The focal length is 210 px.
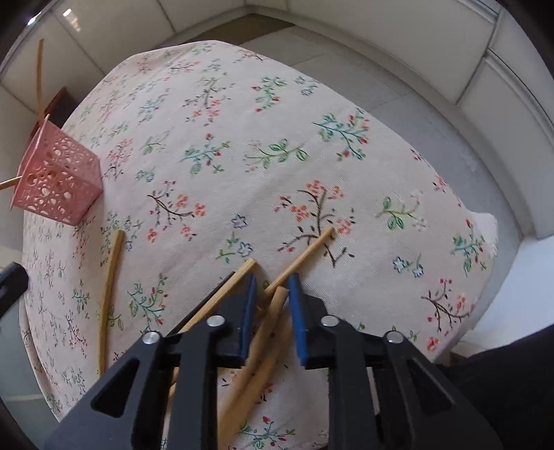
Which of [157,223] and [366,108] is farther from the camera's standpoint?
[366,108]

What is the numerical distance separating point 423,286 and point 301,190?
104 mm

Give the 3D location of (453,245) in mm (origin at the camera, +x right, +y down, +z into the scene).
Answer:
(128, 12, 111)

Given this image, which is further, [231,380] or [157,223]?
[157,223]

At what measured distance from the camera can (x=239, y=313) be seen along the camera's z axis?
0.272ft

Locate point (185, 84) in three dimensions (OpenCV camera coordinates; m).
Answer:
(-0.104, -0.170, 0.193)

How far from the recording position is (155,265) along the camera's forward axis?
0.141 metres

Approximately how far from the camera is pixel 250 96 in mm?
168

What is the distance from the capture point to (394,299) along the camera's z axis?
111 mm

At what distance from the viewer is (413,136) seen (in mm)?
410

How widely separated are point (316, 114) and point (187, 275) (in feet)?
0.513

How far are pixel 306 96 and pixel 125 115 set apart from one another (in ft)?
0.760

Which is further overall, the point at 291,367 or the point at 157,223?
the point at 157,223

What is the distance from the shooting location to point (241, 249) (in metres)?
0.135

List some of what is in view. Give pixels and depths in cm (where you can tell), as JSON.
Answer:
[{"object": "pink lattice basket", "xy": [59, 180]}, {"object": "single chopstick", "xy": [110, 284], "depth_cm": 14.3}]

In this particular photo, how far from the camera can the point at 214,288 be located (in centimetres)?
13.1

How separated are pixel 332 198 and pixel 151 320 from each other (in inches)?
6.20

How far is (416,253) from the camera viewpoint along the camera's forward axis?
11.5cm
